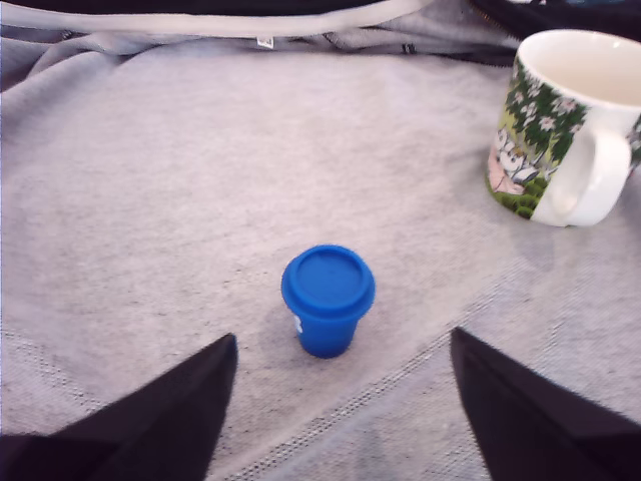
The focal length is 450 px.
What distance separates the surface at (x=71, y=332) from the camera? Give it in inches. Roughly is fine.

8 in.

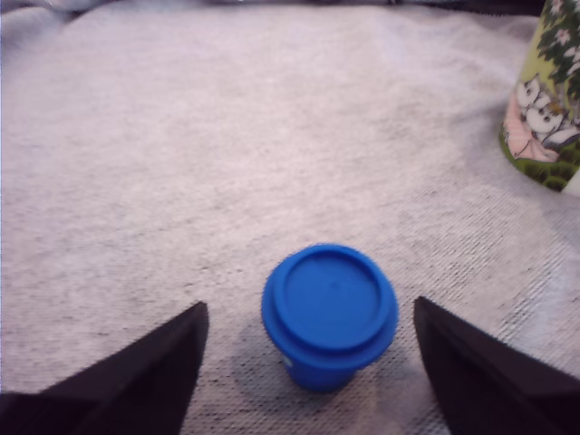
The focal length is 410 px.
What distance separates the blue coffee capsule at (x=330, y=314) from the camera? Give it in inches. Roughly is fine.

4 in.

